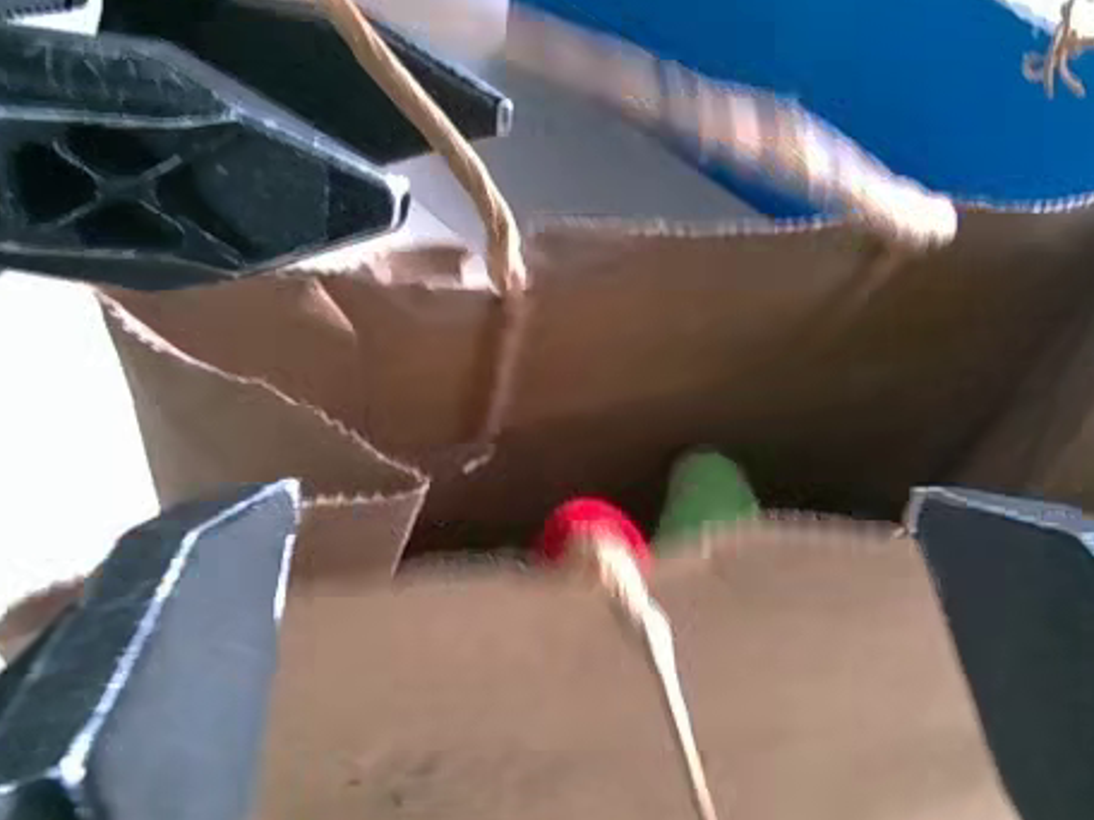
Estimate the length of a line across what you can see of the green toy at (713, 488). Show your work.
Physical size ~ 2.2 cm
Endpoints: (662, 507), (746, 477)
Apparent size = sqrt((746 - 662)**2 + (507 - 477)**2) = 89 px
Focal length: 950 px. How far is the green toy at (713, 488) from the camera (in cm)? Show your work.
Distance from the camera = focal length * physical size / apparent size = 950 * 2.2 / 89 = 23.5 cm
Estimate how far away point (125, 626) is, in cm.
6.6
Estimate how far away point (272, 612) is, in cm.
9.2
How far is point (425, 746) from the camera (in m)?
0.143
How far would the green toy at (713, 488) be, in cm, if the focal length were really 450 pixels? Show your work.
Distance from the camera = focal length * physical size / apparent size = 450 * 2.2 / 89 = 11.1 cm
